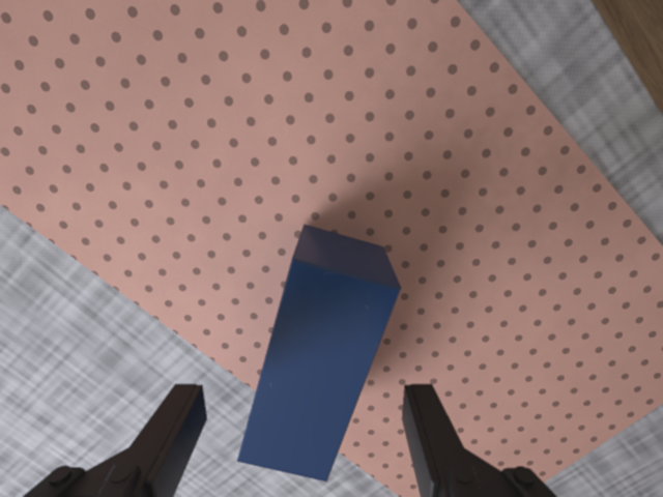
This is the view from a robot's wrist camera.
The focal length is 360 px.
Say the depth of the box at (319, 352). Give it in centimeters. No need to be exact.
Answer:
14 cm
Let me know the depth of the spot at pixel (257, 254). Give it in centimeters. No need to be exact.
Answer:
18 cm
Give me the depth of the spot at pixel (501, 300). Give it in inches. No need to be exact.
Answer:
7 in
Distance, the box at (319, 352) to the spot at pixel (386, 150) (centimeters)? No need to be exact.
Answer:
9 cm
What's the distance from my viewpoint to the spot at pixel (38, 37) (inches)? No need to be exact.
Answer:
6 in
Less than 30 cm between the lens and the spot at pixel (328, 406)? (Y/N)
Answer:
Y
